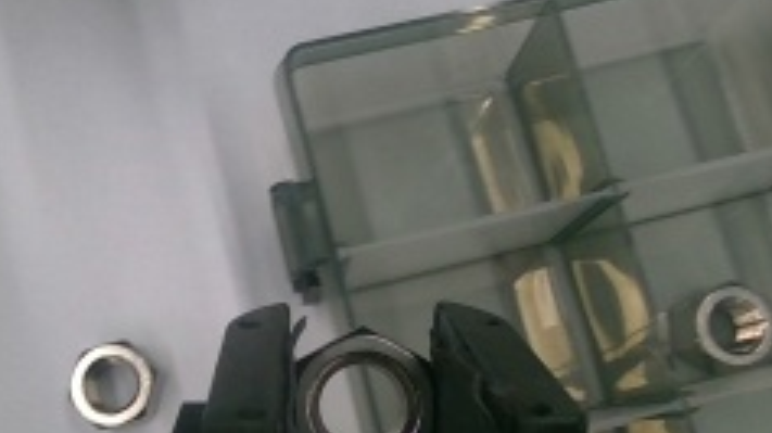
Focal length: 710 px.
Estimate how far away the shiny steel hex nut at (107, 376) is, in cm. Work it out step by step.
Real size ≈ 2.0 cm
Opposite edges: (94, 350), (129, 420)
Apparent size = sqrt((129 - 94)^2 + (420 - 350)^2) = 78 px
Distance from the camera = focal length * real size / apparent size = 710 * 2.0 / 78 = 18.2 cm
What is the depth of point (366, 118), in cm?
20.1
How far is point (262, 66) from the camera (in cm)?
20.6
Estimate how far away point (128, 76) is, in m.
0.205
